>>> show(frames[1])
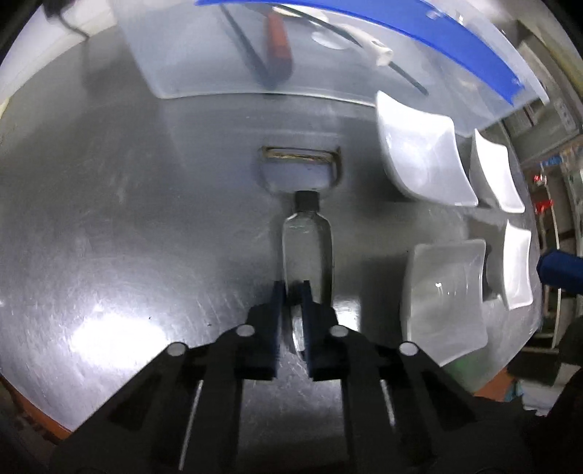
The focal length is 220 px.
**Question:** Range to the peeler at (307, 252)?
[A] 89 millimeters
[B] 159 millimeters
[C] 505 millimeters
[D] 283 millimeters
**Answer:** [B] 159 millimeters

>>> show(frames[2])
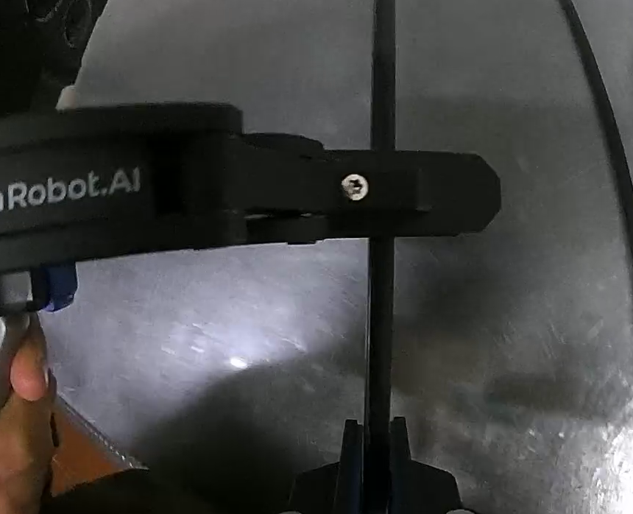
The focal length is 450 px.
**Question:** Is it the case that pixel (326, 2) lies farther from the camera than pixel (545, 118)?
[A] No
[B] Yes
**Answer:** [B] Yes

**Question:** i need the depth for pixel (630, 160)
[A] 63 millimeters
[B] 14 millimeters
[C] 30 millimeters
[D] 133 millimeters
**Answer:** [D] 133 millimeters

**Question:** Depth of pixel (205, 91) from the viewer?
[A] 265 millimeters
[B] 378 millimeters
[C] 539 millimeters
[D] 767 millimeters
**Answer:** [A] 265 millimeters

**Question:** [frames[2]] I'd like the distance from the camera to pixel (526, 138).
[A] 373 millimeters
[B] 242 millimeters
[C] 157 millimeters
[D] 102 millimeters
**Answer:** [C] 157 millimeters

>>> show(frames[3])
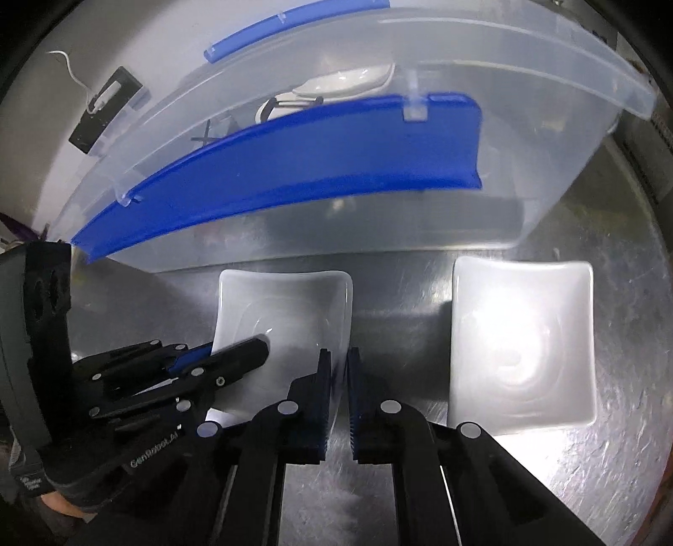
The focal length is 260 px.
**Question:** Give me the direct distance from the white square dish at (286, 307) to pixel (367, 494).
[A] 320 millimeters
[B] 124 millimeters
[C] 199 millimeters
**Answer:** [B] 124 millimeters

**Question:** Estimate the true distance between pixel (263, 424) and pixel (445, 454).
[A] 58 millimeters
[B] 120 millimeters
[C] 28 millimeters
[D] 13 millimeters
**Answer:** [A] 58 millimeters

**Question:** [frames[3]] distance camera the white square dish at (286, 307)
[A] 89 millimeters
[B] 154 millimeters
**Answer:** [B] 154 millimeters

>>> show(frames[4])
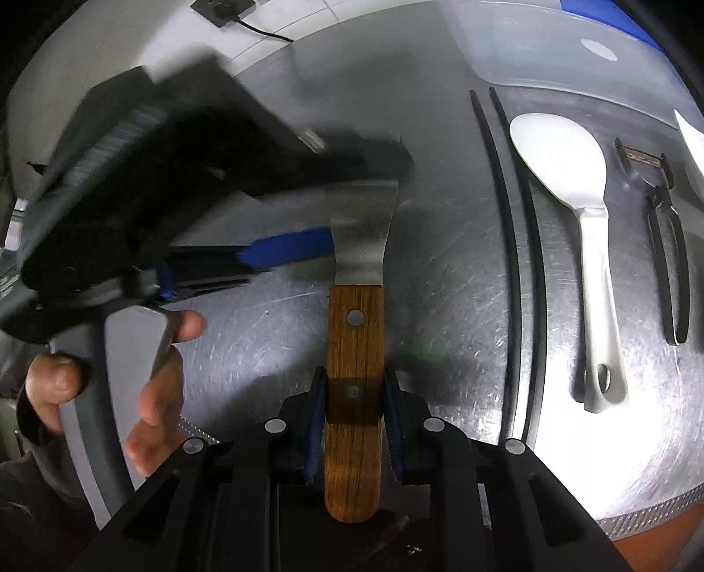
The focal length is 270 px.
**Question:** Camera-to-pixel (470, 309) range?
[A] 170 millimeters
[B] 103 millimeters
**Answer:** [A] 170 millimeters

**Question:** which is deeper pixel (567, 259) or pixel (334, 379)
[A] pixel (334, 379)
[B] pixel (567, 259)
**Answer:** [B] pixel (567, 259)

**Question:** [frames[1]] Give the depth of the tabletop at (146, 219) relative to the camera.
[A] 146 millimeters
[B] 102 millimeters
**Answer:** [A] 146 millimeters

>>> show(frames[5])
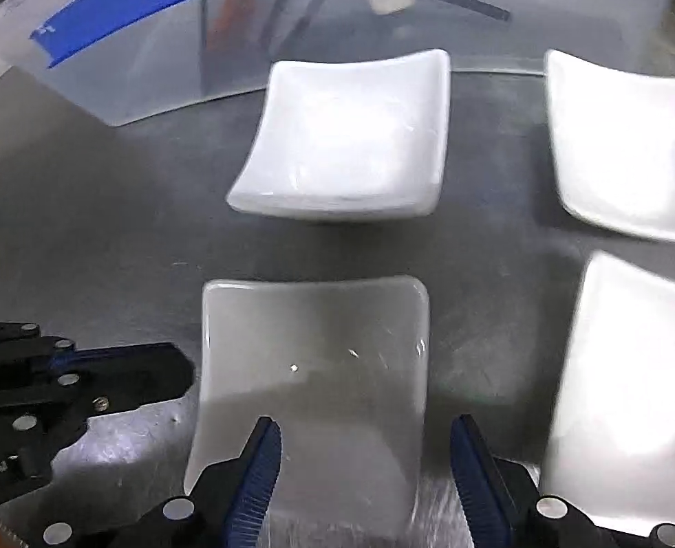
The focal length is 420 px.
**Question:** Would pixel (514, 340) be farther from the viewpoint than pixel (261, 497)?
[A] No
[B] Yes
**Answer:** [B] Yes

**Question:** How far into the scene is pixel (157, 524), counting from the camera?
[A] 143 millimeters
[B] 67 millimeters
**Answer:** [B] 67 millimeters

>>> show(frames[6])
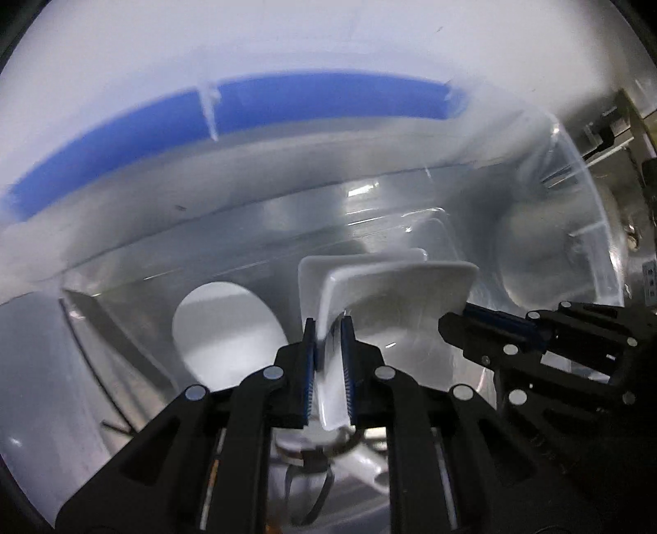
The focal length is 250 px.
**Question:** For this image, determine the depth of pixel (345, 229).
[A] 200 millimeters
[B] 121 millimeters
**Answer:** [A] 200 millimeters

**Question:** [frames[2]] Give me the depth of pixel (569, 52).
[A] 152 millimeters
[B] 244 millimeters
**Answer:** [A] 152 millimeters

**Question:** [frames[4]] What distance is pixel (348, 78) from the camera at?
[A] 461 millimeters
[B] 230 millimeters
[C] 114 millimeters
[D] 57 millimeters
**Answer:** [B] 230 millimeters

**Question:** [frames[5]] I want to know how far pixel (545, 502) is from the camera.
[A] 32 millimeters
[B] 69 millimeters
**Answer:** [B] 69 millimeters

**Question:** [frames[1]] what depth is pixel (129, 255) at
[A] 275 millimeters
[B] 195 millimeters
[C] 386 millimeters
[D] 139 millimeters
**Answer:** [D] 139 millimeters

